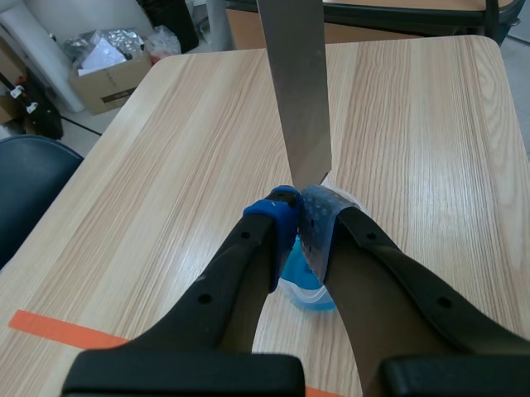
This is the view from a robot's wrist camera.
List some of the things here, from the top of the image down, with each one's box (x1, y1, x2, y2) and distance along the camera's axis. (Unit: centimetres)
clear plastic bag: [145, 26, 181, 65]; 194.5 cm
clear plastic bag: [63, 29, 144, 63]; 191.6 cm
cardboard box: [70, 52, 152, 114]; 189.2 cm
cardboard box: [0, 95, 24, 125]; 172.9 cm
dark blue chair: [0, 136, 83, 269]; 48.3 cm
clear plastic cup: [278, 185, 369, 311]; 23.3 cm
orange tape strip: [8, 310, 341, 397]; 35.4 cm

